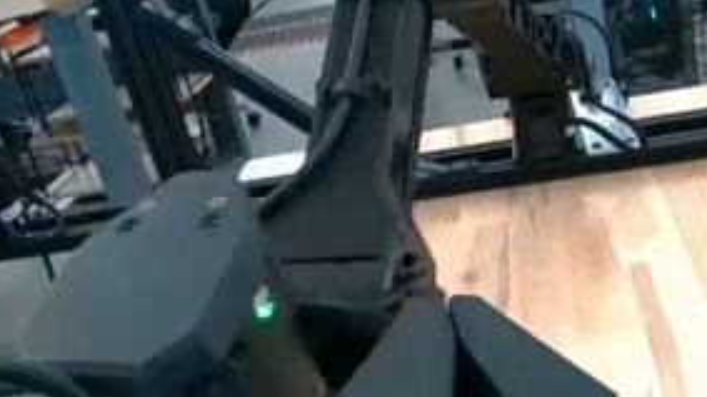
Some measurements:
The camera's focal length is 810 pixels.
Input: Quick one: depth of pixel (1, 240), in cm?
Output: Approximately 90.3 centimetres.
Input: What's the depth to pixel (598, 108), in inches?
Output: 30.1 inches or so.
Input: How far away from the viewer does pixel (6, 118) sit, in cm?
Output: 216.0 centimetres from the camera.
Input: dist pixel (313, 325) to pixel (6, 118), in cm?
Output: My estimate is 212.7 centimetres.
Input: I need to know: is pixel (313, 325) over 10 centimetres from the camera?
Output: yes
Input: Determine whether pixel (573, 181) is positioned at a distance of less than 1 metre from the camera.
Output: yes
